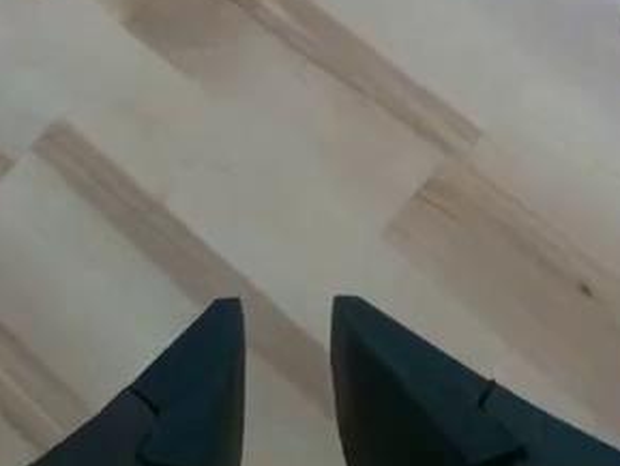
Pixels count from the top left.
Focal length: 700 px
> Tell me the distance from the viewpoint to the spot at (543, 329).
26.0 cm
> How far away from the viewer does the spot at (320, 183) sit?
26.9 cm
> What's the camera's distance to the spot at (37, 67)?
27.9 cm
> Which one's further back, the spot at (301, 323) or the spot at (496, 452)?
The spot at (301, 323)
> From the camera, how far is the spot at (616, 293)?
26.2 cm
